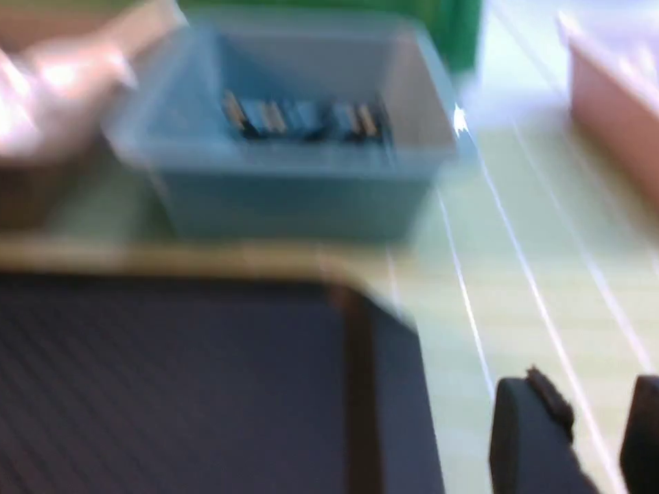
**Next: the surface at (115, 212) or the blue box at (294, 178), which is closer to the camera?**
The blue box at (294, 178)

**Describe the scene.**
A blurry view shows a blue-grey bin with some dark items inside, standing on a pale surface marked with thin white lines. A large dark object with a tan rim fills the lower left, and a pinkish container is partly visible at the right. Dark gripper tips show at the bottom right.

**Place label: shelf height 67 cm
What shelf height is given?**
The shelf height given is 67 cm.

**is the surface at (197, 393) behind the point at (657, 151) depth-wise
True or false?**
False

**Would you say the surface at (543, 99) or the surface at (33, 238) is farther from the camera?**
The surface at (543, 99)

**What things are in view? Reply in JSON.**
["blue-grey bin", "dark items in the bin", "large dark object with a tan rim", "pinkish container", "green object", "pale surface with white lines", "dark gripper tips"]

